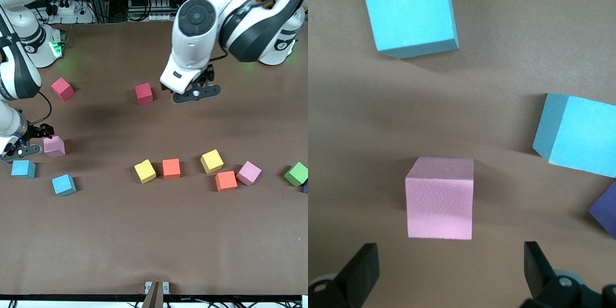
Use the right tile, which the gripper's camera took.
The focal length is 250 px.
**Question:** Is the pink block at column 439, row 198 left or right of the robot hand?
**Answer:** Left

**Question:** Would the gripper still be short of the pink block at column 439, row 198 after advancing 2.1 centimetres in the direction it points?
**Answer:** Yes

**Question:** In the tool frame, what's the up-or-down component of the offset to the pink block at column 439, row 198 from the tool axis? [cm]
**Answer:** 1.8 centimetres up

